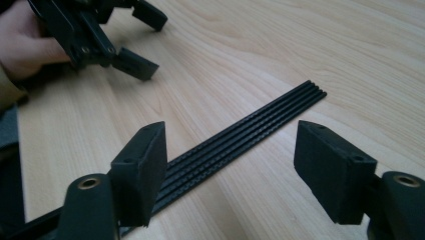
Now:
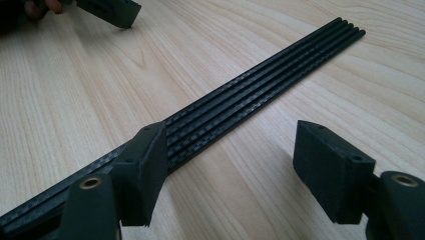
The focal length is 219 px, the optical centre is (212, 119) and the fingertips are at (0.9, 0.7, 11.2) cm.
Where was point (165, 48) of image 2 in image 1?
[177, 98]
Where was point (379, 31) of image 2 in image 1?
[338, 92]
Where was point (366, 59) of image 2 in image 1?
[326, 115]
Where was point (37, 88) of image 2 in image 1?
[81, 127]
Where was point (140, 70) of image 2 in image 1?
[158, 116]
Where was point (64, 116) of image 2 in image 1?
[102, 151]
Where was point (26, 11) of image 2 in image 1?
[72, 64]
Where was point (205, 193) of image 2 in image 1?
[203, 214]
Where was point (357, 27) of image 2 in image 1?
[321, 89]
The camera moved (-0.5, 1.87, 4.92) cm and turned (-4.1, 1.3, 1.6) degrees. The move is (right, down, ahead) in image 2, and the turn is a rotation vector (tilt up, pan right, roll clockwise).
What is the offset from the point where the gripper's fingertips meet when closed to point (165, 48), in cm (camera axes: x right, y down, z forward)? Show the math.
In image 1: (177, 98)
Lens distortion: small
With the camera's turn undone = (177, 98) rotated by (4.1, -1.3, -1.6) degrees = (171, 83)
Shift in y = 83 - 48 = 35 px
Pixels from centre = 83 - 119 = -36 px
Depth = (focal length * move down - pixels from centre * move ahead) / shift = (219 * 1.87 - (-36) * 4.92) / 35 = (409.53 - (-177.12)) / 35 = 586.65 / 35 = 16.8 cm
Right of the camera = (x - centre x) * depth / focal length = (165 - 212) * 16.8 / 219 = -3.6 cm
Down from the camera = (y - centre y) * depth / focal length = (48 - 119) * 16.8 / 219 = -5.4 cm
Offset = (right, down, depth) - fingertips = (-3.6, -5.4, 16.8) - (0.9, 0.7, 11.2) = (-4.5, -6.1, 5.6) cm
Between the fingers? no
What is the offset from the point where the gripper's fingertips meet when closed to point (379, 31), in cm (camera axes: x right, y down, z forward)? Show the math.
In image 1: (338, 92)
Lens distortion: small
With the camera's turn undone = (338, 92) rotated by (4.1, -1.3, -1.6) degrees = (332, 73)
Shift in x = 332 - 379 = -47 px
Pixels from centre = 332 - 212 = 120 px
Depth = (focal length * move right - pixels from centre * move ahead) / shift = (219 * (-0.5) - 120 * 4.92) / (-47) = (-109.5 - 590.4) / (-47) = -699.9 / (-47) = 14.9 cm
Right of the camera ≈ 11.5 cm
Down from the camera ≈ -6.1 cm
Offset = (right, down, depth) - fingertips = (11.5, -6.1, 14.9) - (0.9, 0.7, 11.2) = (10.6, -6.8, 3.7) cm
Between the fingers? no
